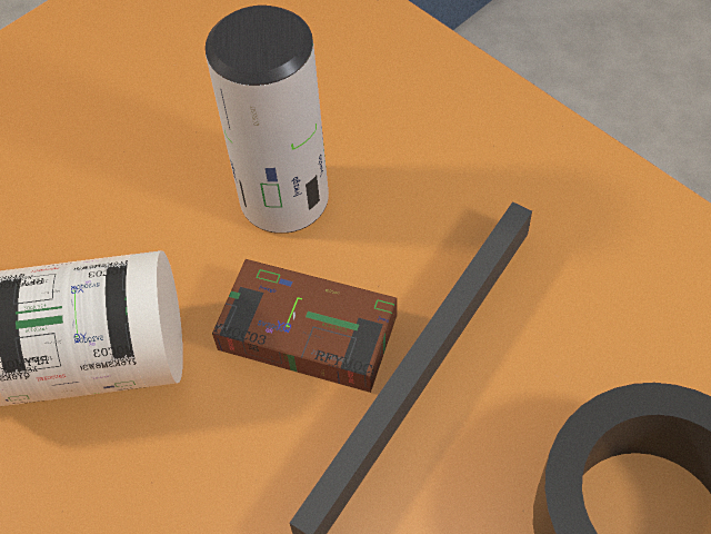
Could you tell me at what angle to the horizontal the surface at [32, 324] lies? roughly 23°
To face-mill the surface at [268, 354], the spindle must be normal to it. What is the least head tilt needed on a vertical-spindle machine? roughly 89°
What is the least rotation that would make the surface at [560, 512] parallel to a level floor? roughly 0°
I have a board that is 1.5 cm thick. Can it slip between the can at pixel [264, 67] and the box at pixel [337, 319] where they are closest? yes
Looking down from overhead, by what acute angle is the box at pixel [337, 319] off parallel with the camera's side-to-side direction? roughly 18°
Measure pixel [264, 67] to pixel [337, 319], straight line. roughly 13.9 cm
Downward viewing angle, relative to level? roughly 58°
